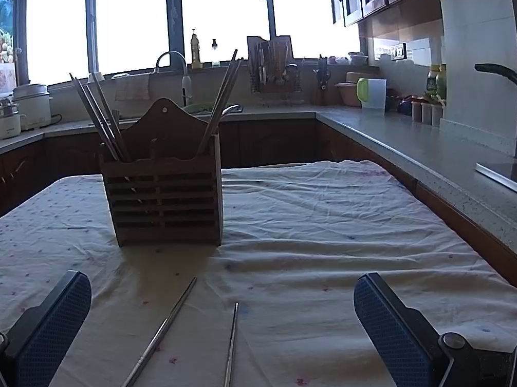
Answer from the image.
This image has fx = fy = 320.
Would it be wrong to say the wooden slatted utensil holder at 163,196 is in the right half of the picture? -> yes
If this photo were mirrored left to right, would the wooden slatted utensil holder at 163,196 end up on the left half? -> no
